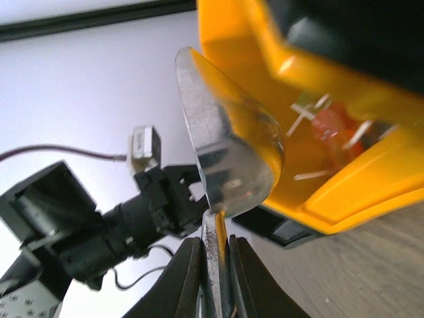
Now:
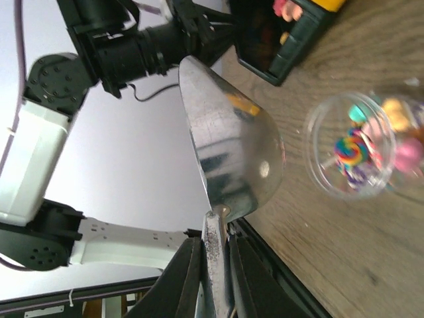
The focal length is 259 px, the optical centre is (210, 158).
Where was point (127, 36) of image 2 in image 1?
[91, 232]
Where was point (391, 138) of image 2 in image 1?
out of view
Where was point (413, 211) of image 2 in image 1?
out of view
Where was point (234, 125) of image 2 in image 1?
moved
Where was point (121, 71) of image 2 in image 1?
[94, 269]
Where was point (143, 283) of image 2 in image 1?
out of view
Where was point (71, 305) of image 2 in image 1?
out of view
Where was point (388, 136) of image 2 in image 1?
out of view
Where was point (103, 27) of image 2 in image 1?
[60, 236]
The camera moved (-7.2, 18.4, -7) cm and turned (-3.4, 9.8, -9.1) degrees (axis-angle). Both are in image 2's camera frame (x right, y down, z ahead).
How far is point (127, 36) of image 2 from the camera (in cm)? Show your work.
Match in image 1: (91, 232)
Lens distortion: small
Corrected for the turn = (91, 232) rotated by (3.4, -9.8, 9.1) degrees = (24, 197)
Shift in y = 197 - 36 = 161 px
Pixels from centre = 197 - 158 = 39 px
Depth = (focal length * move down - pixels from centre * move ahead) / shift = (259 * 18.4 - 39 * (-7)) / 161 = (4765.6 - (-273)) / 161 = 5038.6 / 161 = 31.3 cm
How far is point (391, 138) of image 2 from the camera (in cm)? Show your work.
Match in image 1: out of view, so can't triangulate
Estimated depth: about 18.9 cm
